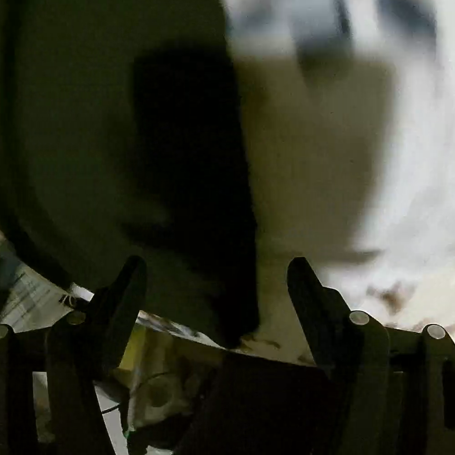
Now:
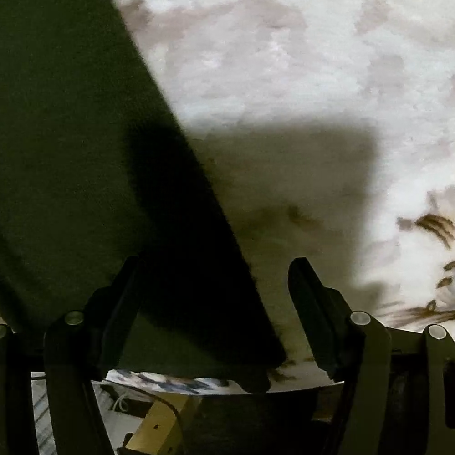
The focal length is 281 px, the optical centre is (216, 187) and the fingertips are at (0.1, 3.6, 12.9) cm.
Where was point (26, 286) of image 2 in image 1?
[42, 237]
